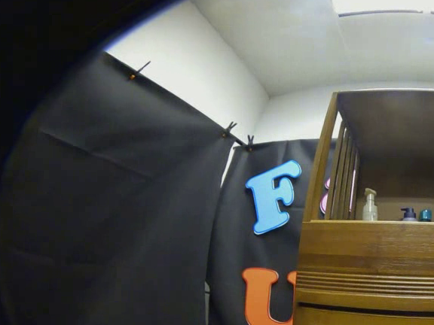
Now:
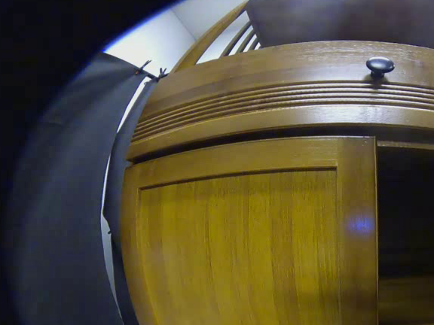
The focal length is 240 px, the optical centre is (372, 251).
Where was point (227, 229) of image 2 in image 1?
out of view
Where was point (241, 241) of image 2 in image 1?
out of view
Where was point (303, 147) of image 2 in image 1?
[428, 324]
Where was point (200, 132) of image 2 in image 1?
[360, 304]
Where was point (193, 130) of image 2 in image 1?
[354, 301]
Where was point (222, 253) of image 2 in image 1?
out of view
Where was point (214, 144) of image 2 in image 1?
[371, 314]
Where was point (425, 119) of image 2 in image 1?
out of view
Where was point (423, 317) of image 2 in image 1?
out of view
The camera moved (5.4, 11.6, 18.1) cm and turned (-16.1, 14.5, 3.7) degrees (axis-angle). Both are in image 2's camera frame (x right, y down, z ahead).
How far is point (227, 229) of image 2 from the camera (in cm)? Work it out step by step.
Same point in image 1: out of view, so can't triangulate
Depth by eye ≈ 17.6 cm
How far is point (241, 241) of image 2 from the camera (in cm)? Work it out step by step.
Same point in image 1: out of view, so can't triangulate
Depth by eye ≈ 18.1 cm
